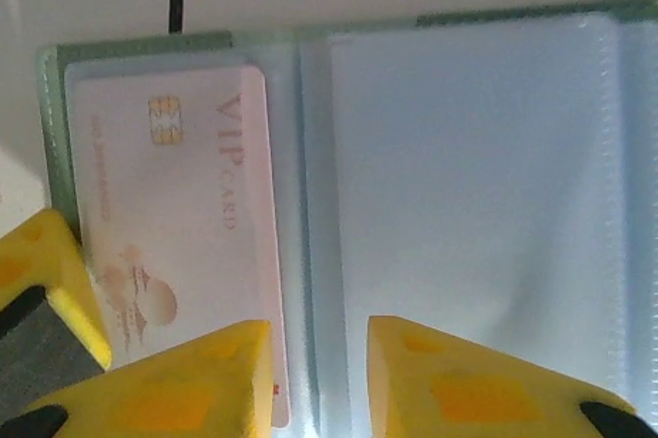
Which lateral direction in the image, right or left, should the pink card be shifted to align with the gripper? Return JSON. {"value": "right"}
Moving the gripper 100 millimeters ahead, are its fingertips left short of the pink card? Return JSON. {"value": false}
